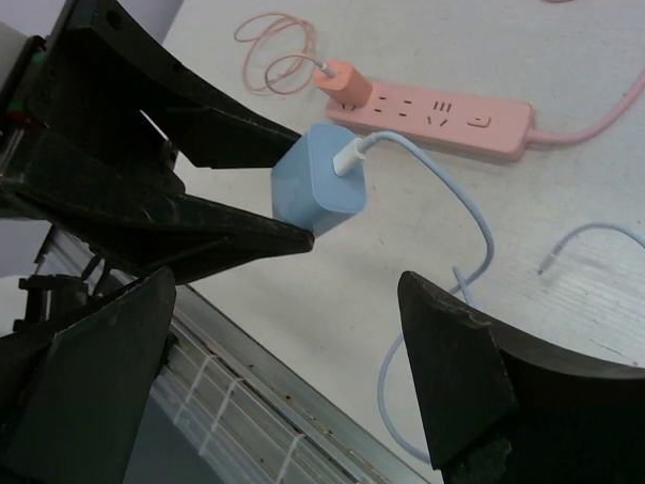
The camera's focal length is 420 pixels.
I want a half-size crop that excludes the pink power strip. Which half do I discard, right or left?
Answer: Right.
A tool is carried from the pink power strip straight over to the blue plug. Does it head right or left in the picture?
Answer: Left.
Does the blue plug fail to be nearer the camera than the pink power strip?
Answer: No.
